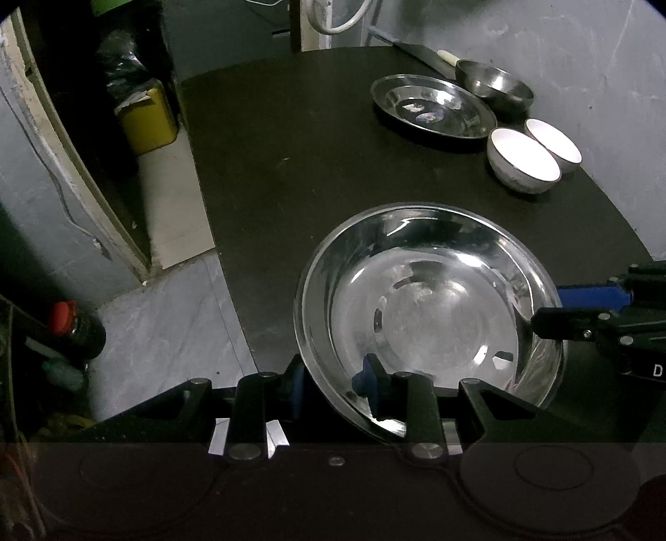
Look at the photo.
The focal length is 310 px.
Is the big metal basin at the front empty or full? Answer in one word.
Empty
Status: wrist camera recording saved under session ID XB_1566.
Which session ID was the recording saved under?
The recording was saved under session ID XB_1566.
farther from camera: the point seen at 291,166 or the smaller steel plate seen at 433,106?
The smaller steel plate.
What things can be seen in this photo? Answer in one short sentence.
There is a large metal basin, a metal plate, a pan with a handle, two small bowls, a yellow container, a red-lidded jar and black gripper parts.
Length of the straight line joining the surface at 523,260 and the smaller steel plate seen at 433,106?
27.3 centimetres.
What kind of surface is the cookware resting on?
A dark tabletop
